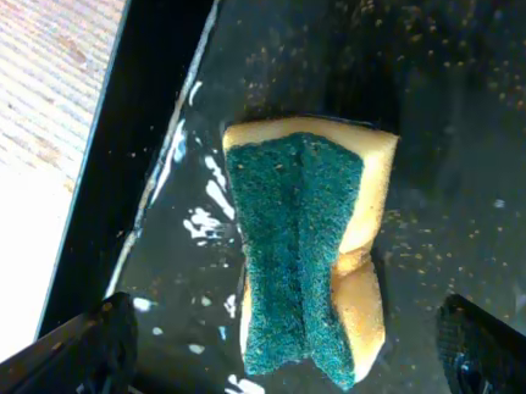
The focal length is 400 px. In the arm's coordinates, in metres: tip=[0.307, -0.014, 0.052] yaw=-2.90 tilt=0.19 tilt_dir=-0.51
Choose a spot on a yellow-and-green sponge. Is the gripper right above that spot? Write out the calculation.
Yellow-and-green sponge: pixel (308, 259)
Where the gripper would land: (295, 265)
Gap right in the picture ~ 0.004 m
Gap up in the picture ~ 0.003 m
Picture right, in the arm's axes = (cos(yaw), sin(yaw)) = (cos(-2.90), sin(-2.90)) = (-0.971, -0.239)
Picture up, in the arm's axes = (-sin(yaw), cos(yaw)) = (0.239, -0.971)
Move = gap right * picture right + gap up * picture up = 0.004 * (-0.971, -0.239) + 0.003 * (0.239, -0.971) = (-0.003, -0.004) m
Target = tip + move = (0.307, -0.014) + (-0.003, -0.004) = (0.304, -0.018) m
Length of the move = sqrt((-0.003)**2 + (-0.004)**2) = 0.005 m
Lined up (within 0.02 m)? 0.005 < 0.02, so yes
